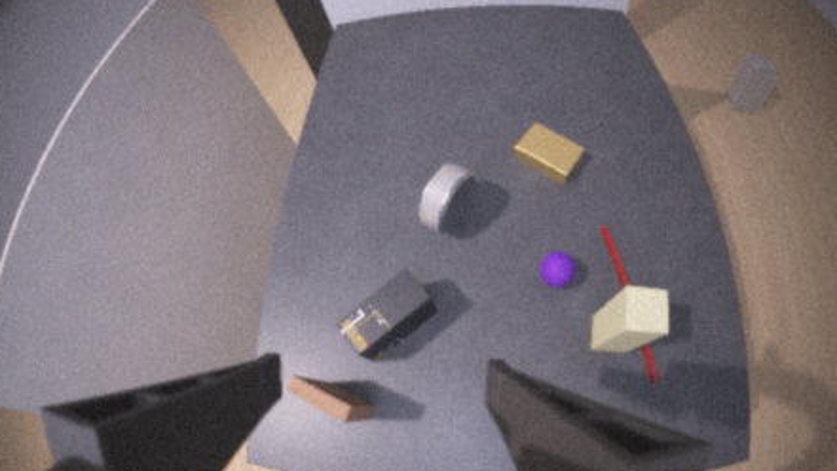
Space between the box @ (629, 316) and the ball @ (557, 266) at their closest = 5 cm
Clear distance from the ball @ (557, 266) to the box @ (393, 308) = 13 cm
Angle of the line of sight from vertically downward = 28°
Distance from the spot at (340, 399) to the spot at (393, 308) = 11 cm
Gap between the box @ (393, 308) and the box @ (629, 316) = 19 cm
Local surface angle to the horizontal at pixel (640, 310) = 0°
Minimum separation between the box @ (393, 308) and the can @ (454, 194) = 6 cm
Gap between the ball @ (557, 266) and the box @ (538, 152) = 11 cm
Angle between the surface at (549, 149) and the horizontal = 0°
